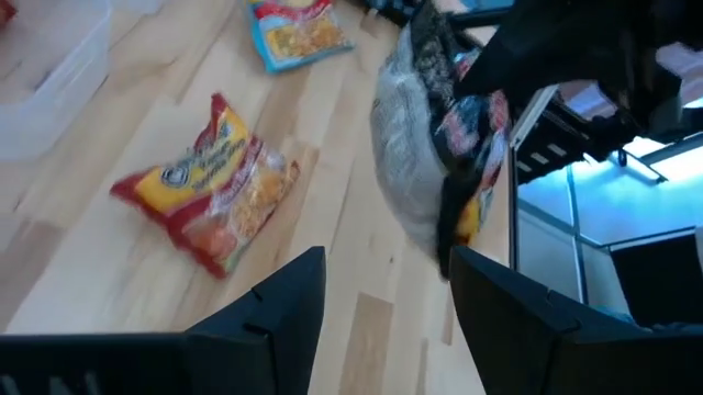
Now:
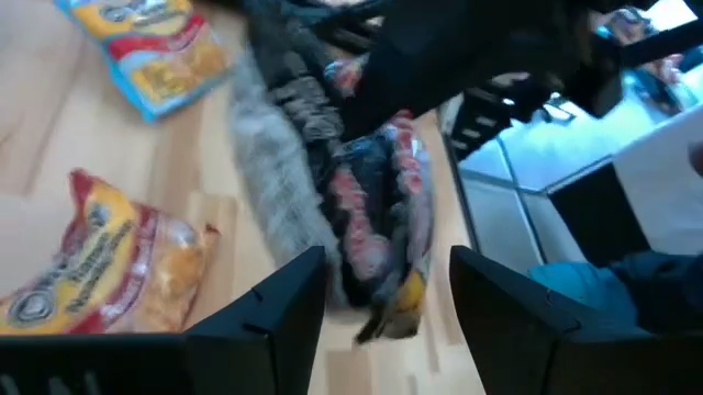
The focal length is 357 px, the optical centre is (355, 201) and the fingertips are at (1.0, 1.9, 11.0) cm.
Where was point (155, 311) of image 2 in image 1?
[244, 211]
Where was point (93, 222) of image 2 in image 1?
[220, 132]
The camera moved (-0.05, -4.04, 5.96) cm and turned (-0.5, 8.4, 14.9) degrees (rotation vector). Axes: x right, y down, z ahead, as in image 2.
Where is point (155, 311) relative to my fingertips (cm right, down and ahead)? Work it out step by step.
Match in image 1: (244, 211)
Lens distortion: small
With the camera's turn undone = (244, 211) rotated by (0.5, -8.4, -14.9) degrees = (191, 245)
Parallax in y = 245 - 311 = -66 px
Pixels from centre = 245 - 201 = 44 px
Depth = (focal length · move down - pixels from centre · move ahead) / parallax = (357 · (-4.04) - 44 · 5.96) / (-66) = (-1442.28 - 262.24) / (-66) = -1704.52 / (-66) = 25.8 cm
Right of the camera ≈ -14.6 cm
Down from the camera ≈ 8.1 cm
From the fingertips = (right, down, depth) - fingertips = (-14.6, 8.1, 25.8) - (1.0, 1.9, 11.0) = (-15.6, 6.2, 14.8) cm
Between the fingers? no
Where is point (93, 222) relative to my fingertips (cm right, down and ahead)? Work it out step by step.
Match in image 1: (220, 132)
Lens distortion: small
With the camera's turn undone = (220, 132) rotated by (0.5, -8.4, -14.9) degrees = (141, 171)
Parallax in y = 171 - 222 = -51 px
Pixels from centre = 171 - 201 = -30 px
Depth = (focal length · move down - pixels from centre · move ahead) / parallax = (357 · (-4.04) - (-30) · 5.96) / (-51) = (-1442.28 - (-178.8)) / (-51) = -1263.48 / (-51) = 24.8 cm
Right of the camera ≈ -18.4 cm
Down from the camera ≈ 1.5 cm
From the fingertips = (right, down, depth) - fingertips = (-18.4, 1.5, 24.8) - (1.0, 1.9, 11.0) = (-19.4, -0.4, 13.8) cm
Between the fingers? no
